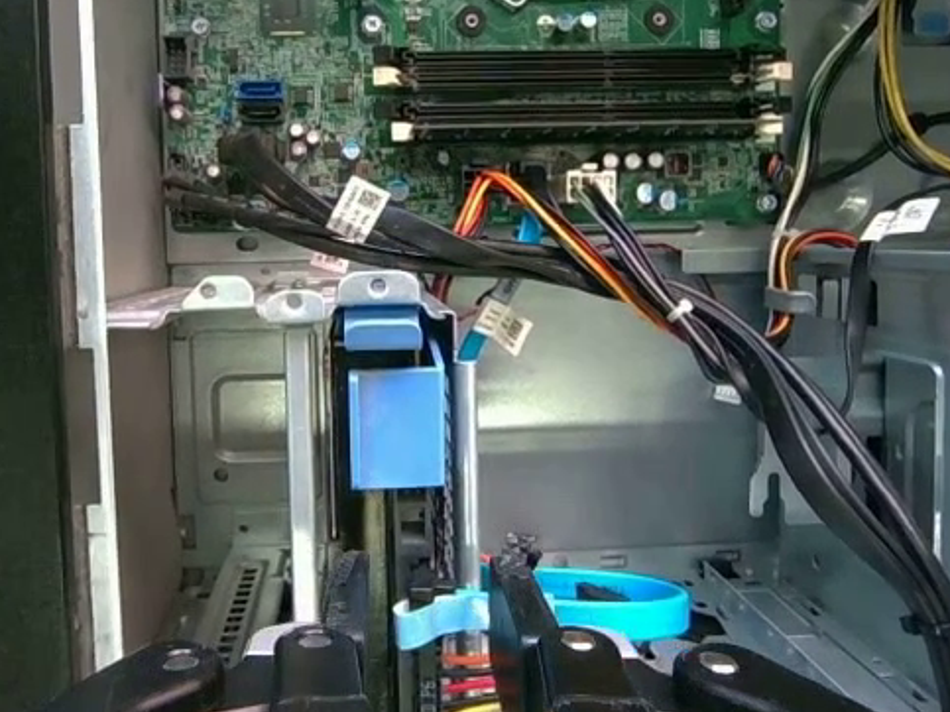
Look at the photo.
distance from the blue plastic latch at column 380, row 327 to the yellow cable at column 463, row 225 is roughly 0.11 meters
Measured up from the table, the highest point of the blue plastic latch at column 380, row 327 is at 0.16 meters.
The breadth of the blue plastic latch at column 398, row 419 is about 0.02 meters.
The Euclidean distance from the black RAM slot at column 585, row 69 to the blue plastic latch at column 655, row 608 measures 0.20 meters.
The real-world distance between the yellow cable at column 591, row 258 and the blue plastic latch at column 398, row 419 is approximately 0.12 meters.
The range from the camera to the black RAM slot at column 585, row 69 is 0.30 meters.
